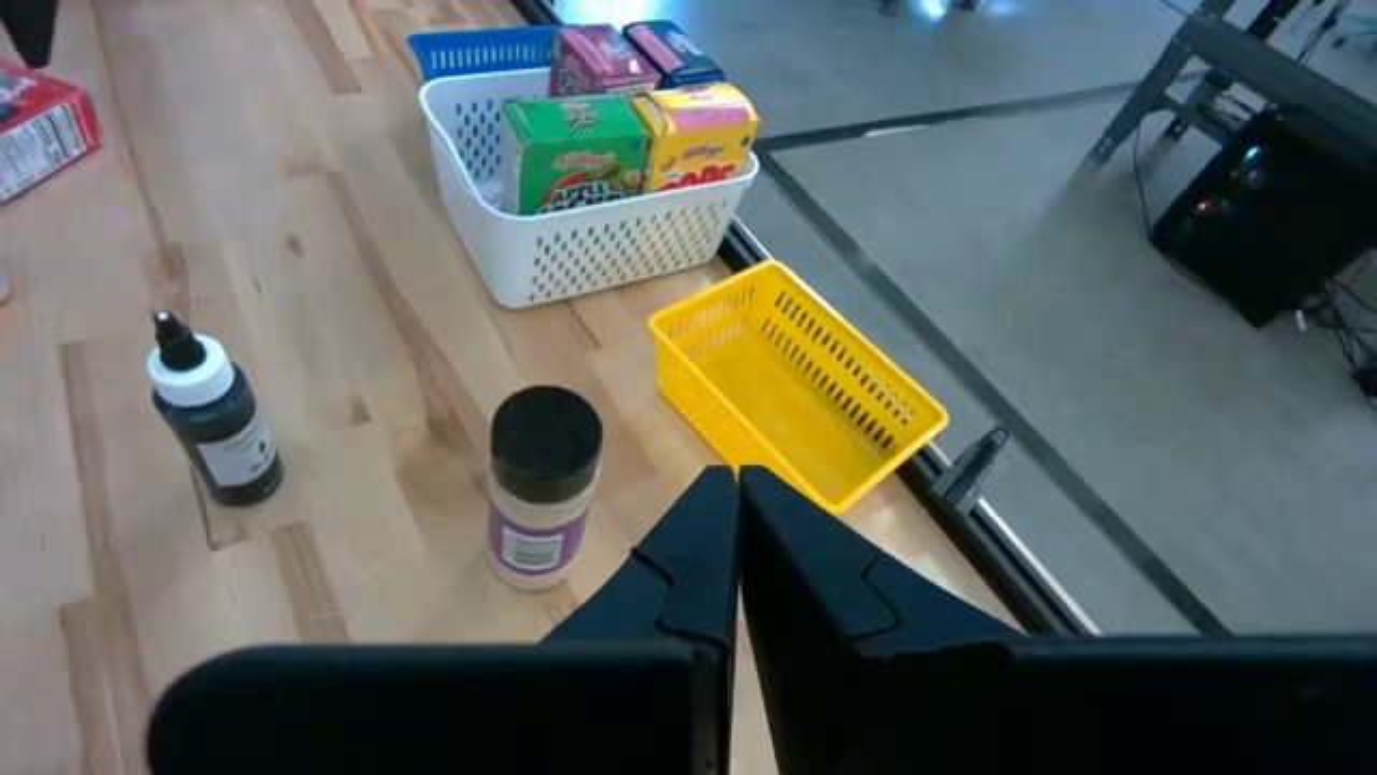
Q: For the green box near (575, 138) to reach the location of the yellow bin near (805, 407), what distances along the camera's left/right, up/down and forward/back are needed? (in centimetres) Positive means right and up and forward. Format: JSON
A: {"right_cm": 13.7, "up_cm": -14.7, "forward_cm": 7.8}
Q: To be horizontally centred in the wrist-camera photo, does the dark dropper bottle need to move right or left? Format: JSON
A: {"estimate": "right"}
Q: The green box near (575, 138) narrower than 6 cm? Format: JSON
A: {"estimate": false}
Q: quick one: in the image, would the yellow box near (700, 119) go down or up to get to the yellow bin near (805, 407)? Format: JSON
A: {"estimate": "down"}
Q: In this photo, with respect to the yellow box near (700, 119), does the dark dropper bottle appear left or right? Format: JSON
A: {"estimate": "left"}
